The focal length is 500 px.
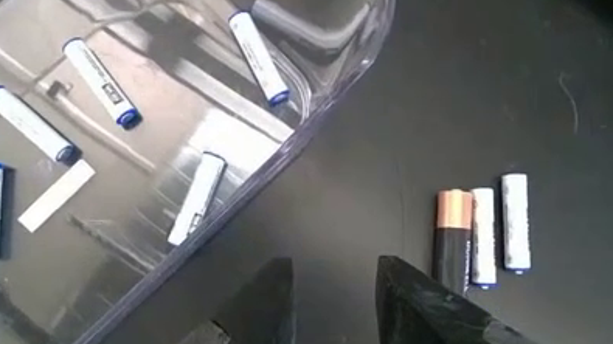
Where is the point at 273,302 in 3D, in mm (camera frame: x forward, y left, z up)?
(81, 5, -21)

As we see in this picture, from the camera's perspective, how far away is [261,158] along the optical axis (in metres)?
0.227

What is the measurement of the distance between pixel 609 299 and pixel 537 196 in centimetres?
5.4

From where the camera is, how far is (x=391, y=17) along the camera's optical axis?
0.241 m

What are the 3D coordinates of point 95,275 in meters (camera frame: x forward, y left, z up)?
(0.216, 0.093, -0.045)

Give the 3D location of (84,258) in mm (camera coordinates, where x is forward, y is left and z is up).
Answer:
(217, 98, -38)

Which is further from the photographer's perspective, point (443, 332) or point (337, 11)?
point (337, 11)

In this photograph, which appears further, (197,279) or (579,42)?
(579,42)

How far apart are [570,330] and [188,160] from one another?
0.601 ft

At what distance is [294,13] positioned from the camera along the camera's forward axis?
9.45 inches

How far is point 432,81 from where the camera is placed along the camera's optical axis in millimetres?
237

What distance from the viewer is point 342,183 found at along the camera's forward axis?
0.228 metres

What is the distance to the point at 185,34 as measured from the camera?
0.236 m

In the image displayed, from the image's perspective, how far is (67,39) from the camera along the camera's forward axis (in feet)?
0.767

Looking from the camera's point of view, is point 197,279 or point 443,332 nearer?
point 443,332

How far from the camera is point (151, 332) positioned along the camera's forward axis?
214mm

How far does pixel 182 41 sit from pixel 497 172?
0.156 meters

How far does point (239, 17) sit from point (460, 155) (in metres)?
0.117

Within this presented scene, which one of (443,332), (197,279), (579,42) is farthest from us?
(579,42)

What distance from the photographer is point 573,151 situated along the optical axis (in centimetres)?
23.4

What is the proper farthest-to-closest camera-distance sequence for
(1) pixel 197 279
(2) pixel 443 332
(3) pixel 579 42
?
(3) pixel 579 42, (1) pixel 197 279, (2) pixel 443 332

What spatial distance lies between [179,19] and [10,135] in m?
0.094

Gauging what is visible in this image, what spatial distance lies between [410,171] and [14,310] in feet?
0.608
